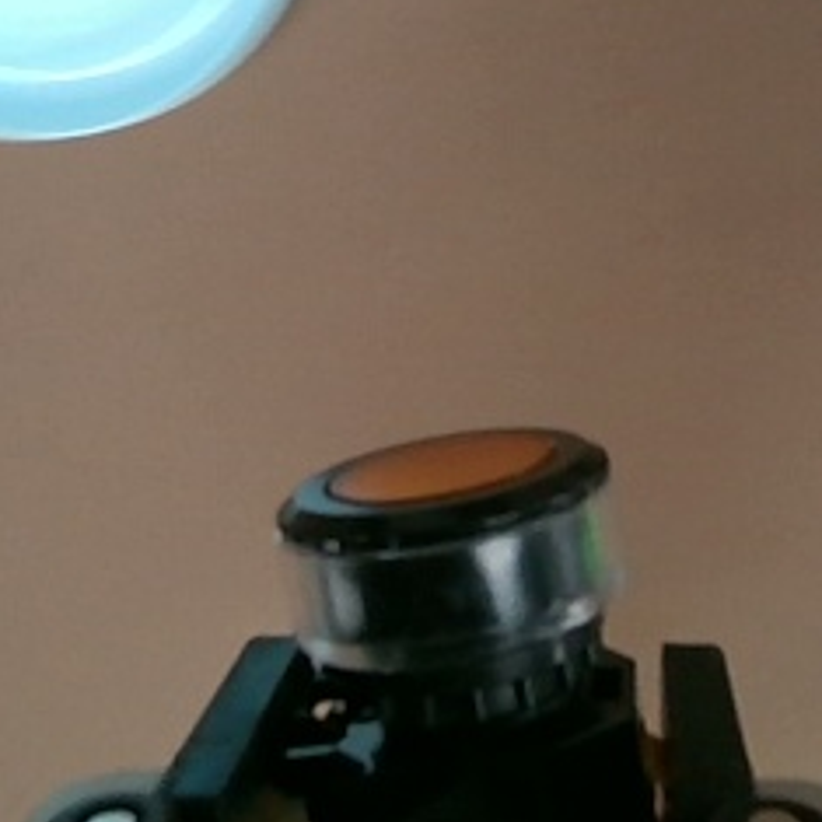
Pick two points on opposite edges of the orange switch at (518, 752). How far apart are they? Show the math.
Real size ~ 3.3 cm
Opposite edges: (310, 776), (643, 739)
Size in pixels = sqrt((643 - 310)**2 + (776 - 739)**2) = 335 px
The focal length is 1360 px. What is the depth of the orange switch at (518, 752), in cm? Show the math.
Depth = focal length * real size / size in pixels = 1360 * 3.3 / 335 = 13.4 cm
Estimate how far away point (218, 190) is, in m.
0.474
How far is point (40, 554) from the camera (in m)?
0.531
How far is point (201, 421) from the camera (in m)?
0.513
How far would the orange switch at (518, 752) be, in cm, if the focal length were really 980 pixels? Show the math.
Depth = focal length * real size / size in pixels = 980 * 3.3 / 335 = 9.7 cm
